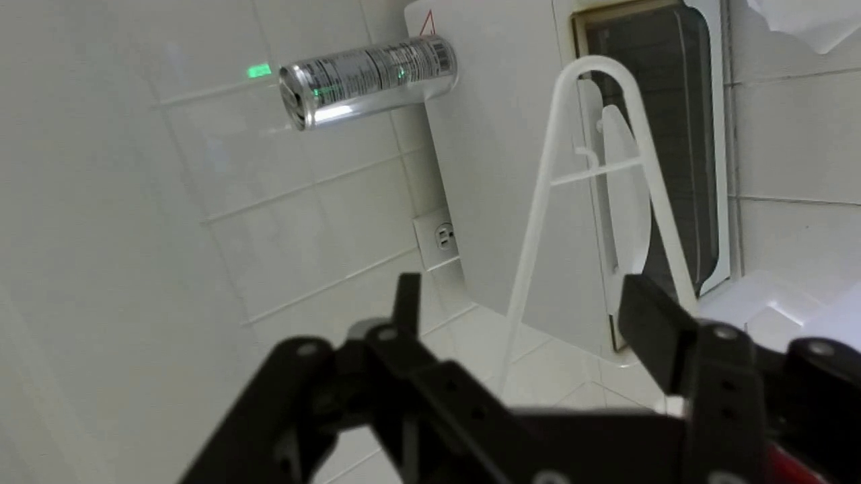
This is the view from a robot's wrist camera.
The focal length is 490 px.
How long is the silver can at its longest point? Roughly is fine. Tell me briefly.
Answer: Roughly 163mm.
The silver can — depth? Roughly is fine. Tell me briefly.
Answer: Approximately 420mm.
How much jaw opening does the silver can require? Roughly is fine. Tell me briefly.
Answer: 55mm wide.
